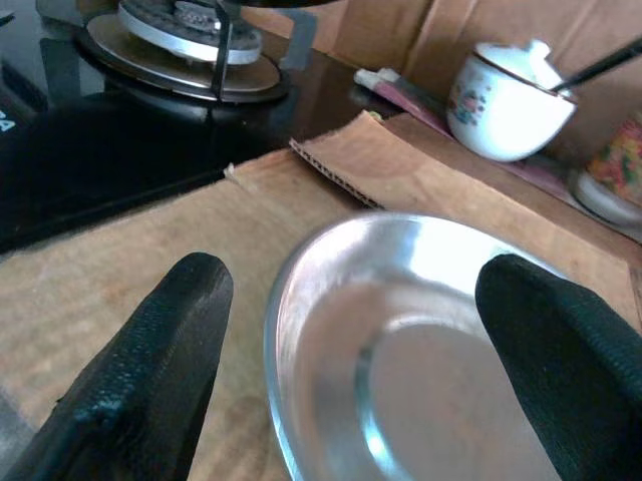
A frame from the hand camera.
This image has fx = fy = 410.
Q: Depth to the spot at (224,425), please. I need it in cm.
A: The depth of the spot at (224,425) is 12.7 centimeters.
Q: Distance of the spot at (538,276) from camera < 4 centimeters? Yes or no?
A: no
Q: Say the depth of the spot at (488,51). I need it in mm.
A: Seen from the camera, the spot at (488,51) lies at a depth of 406 millimeters.
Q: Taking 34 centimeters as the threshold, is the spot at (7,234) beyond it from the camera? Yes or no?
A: no
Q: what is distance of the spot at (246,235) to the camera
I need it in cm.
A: Along the camera's viewing axis, the spot at (246,235) is 20.0 centimeters out.
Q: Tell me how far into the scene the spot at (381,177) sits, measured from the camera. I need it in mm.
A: The range from the camera to the spot at (381,177) is 294 millimeters.
